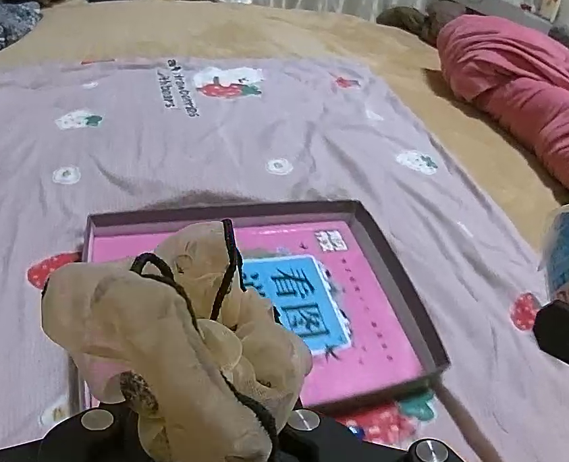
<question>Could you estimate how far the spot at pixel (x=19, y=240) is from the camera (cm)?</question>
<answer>37 cm</answer>
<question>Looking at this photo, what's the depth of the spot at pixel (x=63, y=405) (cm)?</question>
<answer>27 cm</answer>
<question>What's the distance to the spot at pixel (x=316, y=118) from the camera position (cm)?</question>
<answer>67 cm</answer>
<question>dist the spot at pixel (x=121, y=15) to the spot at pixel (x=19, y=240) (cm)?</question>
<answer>105 cm</answer>
